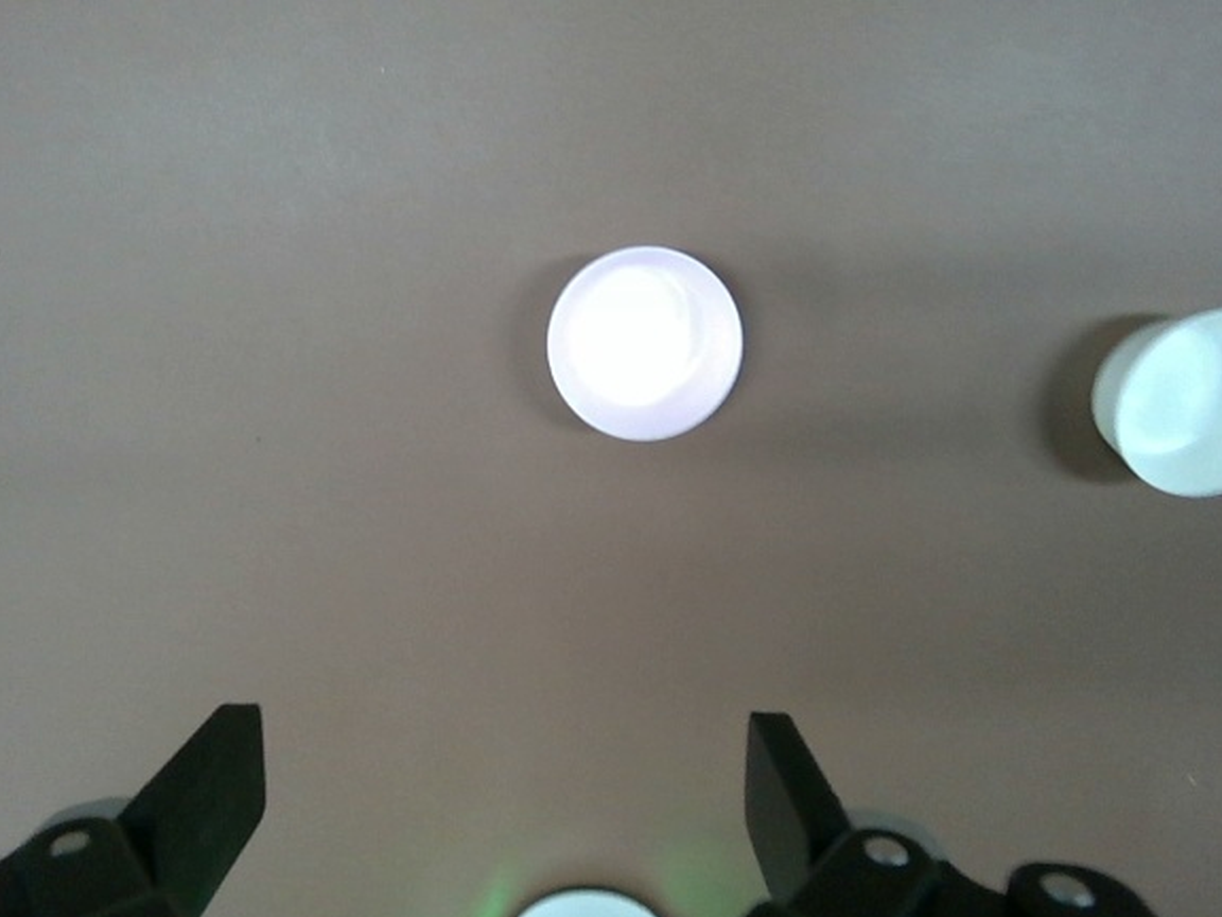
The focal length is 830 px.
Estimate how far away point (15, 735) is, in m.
0.65
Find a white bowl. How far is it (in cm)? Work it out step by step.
Location: (1172, 402)
Endpoints: (1160, 321), (1160, 489)
Size in the image = 489 - 321 = 168 px
Actual size ≈ 10.9 cm
Depth = focal length × actual size / size in the image = 830 × 10.9 / 168 = 53.9 cm
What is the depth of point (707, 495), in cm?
57.9
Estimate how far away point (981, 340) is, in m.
0.54
